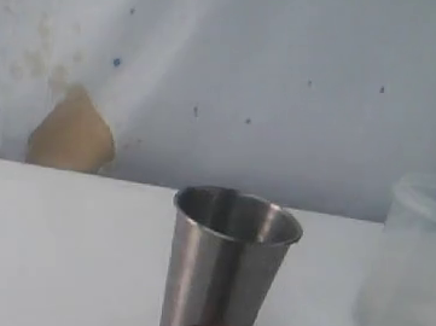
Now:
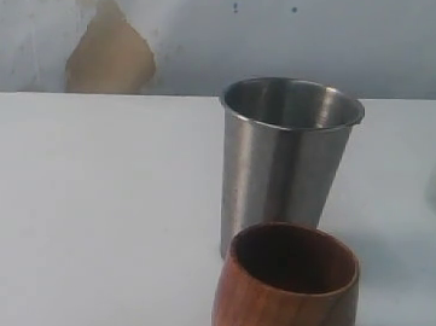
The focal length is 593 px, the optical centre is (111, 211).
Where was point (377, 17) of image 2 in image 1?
[320, 140]
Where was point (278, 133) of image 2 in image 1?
[222, 242]
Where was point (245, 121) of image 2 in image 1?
[194, 225]
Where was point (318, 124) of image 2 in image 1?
[260, 238]
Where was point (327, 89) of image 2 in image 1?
[271, 206]
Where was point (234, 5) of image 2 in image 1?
[195, 109]
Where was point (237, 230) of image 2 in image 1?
[176, 325]
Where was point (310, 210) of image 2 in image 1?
[245, 316]
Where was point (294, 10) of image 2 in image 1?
[247, 121]
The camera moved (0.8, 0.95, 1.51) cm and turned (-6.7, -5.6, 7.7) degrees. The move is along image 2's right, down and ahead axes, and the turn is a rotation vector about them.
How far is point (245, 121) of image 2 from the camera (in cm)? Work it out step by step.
In image 1: (194, 225)
Lens distortion: small
With the camera's turn undone = (194, 225) rotated by (6.7, 5.6, -7.7) degrees = (251, 140)
Disparity in y = 140 − 121 = 19 px
Pixels from centre = 140 − 211 = -71 px
Depth = (focal length × move down − pixels from centre × move ahead) ÷ disparity = (593 × 0.95 − (-71) × 1.51) ÷ 19 = (563.35 − (-107.21)) ÷ 19 = 670.56 ÷ 19 = 35.3 cm
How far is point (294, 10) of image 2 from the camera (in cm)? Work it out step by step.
In image 1: (247, 121)
Lens distortion: small
With the camera's turn undone = (247, 121) rotated by (6.7, 5.6, -7.7) degrees = (295, 22)
Disparity in y = 22 − 10 = 12 px
Pixels from centre = 22 − 211 = -189 px
Depth = (focal length × move down − pixels from centre × move ahead) ÷ disparity = (593 × 0.95 − (-189) × 1.51) ÷ 12 = (563.35 − (-285.39)) ÷ 12 = 848.74 ÷ 12 = 70.7 cm
